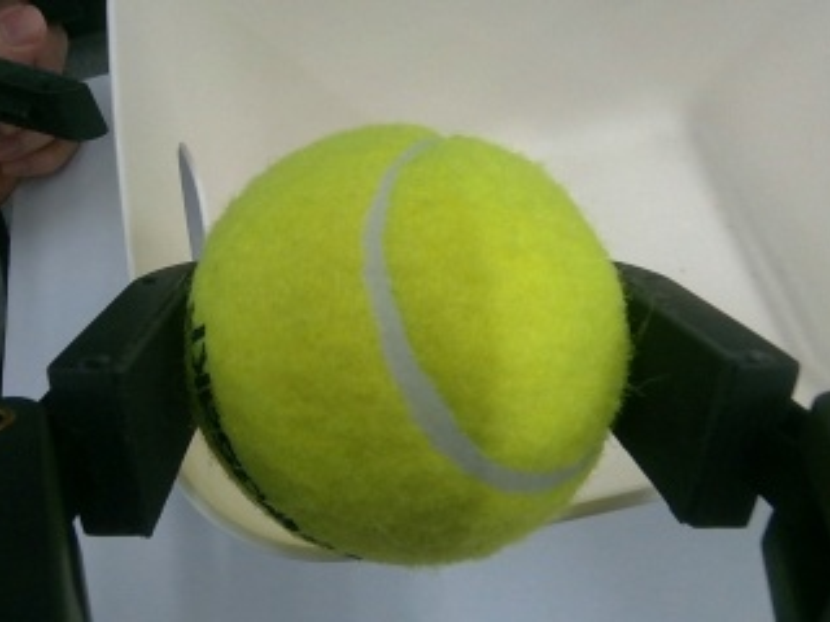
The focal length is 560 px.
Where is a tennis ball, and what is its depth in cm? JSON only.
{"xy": [405, 320], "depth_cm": 6.6}
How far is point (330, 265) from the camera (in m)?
0.068
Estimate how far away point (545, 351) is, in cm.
6.8
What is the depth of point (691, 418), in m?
0.077
